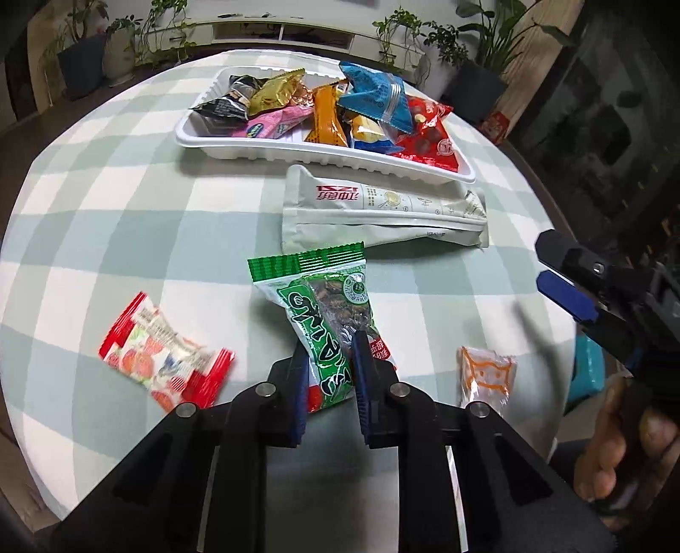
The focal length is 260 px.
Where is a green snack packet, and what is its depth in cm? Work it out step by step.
Location: (289, 281)
Endpoints: (304, 251), (340, 400)
Size in pixels = sqrt((340 - 304)^2 + (400 - 251)^2) = 153 px
Physical size: about 6.7 cm
Depth = focal length * physical size / size in pixels = 260 * 6.7 / 153 = 11.4 cm
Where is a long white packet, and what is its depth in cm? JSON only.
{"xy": [324, 212], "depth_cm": 15.0}
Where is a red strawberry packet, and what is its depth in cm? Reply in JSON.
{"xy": [140, 346], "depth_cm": 10.0}
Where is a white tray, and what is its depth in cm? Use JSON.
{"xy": [289, 148], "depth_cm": 17.4}
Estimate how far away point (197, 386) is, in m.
0.10
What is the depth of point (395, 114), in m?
0.22
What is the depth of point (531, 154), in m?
1.86
